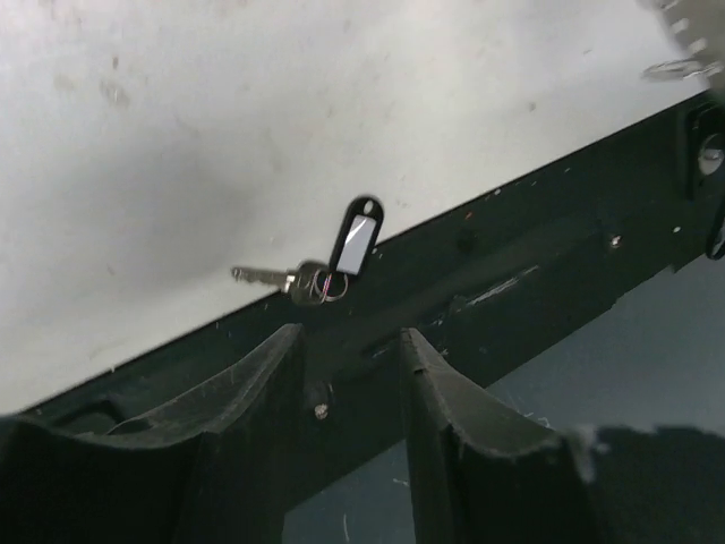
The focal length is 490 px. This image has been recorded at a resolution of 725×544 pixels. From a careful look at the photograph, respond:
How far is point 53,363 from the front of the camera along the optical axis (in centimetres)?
21.3

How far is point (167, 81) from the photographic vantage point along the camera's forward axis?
0.200 metres

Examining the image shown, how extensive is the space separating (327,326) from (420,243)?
0.232 ft

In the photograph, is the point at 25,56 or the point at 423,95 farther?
the point at 423,95

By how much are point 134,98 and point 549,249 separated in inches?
10.15

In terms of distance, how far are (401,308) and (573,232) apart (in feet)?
0.452

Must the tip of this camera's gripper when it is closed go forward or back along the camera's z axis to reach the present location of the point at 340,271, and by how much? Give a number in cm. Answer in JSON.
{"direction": "forward", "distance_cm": 11.1}

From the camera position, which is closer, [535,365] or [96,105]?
[96,105]

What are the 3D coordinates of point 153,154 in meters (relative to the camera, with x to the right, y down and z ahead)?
(-0.088, -0.049, 0.206)

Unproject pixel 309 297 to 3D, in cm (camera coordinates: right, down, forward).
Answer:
(-2.7, 1.3, 25.7)

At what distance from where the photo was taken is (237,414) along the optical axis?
0.262 feet

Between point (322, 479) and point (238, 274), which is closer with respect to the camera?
point (238, 274)

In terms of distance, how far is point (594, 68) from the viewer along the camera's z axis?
29.9 centimetres

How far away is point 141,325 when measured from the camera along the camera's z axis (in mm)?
225

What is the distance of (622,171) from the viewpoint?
336 mm

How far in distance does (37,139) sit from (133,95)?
0.039 meters

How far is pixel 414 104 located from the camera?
252 mm

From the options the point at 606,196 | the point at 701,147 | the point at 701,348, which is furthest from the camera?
the point at 701,348

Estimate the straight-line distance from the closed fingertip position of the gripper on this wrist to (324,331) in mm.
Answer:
120

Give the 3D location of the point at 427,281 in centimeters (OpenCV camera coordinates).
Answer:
(3.8, 0.6, 28.9)

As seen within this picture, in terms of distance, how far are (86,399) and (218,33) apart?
17.2 centimetres

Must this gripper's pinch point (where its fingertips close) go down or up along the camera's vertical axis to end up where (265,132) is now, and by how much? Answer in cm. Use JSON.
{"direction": "up", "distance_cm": 8.2}

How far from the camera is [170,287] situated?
0.226 meters

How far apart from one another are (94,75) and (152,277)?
0.085 m

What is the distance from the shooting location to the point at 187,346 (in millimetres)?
236

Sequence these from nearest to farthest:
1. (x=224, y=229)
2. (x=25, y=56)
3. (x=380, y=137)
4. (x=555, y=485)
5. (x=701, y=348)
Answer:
1. (x=555, y=485)
2. (x=25, y=56)
3. (x=224, y=229)
4. (x=380, y=137)
5. (x=701, y=348)

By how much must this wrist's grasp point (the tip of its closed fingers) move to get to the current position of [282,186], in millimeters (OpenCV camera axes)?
(-34, -59, 85)
